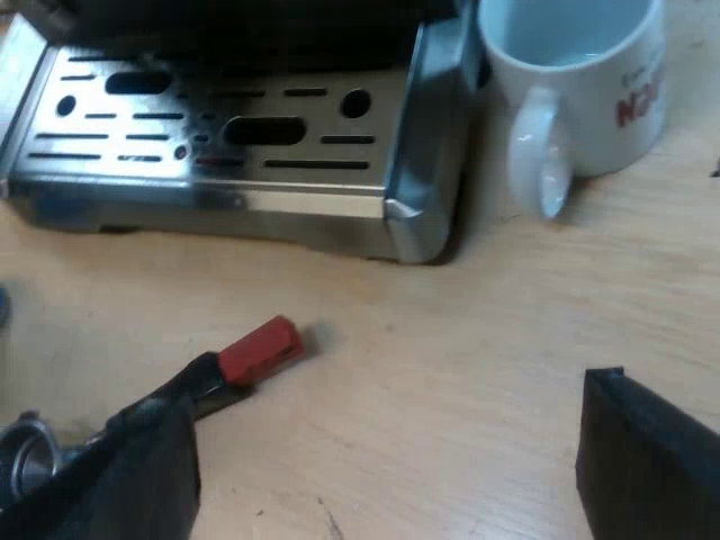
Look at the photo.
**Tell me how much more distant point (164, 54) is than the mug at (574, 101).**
148 mm

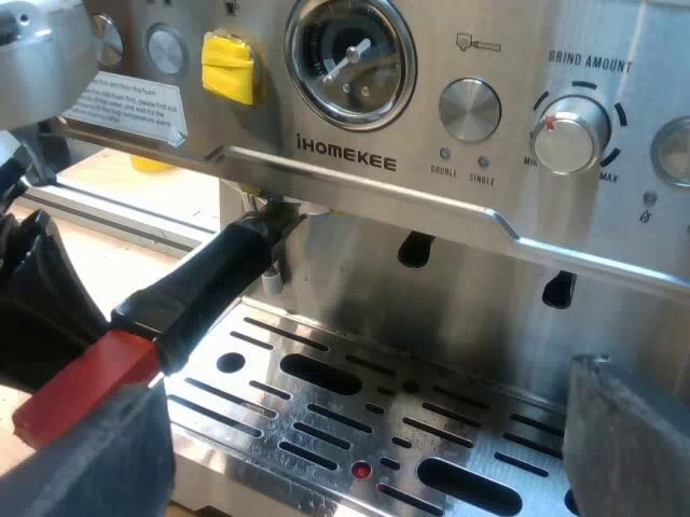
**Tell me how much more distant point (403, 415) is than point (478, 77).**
189 mm

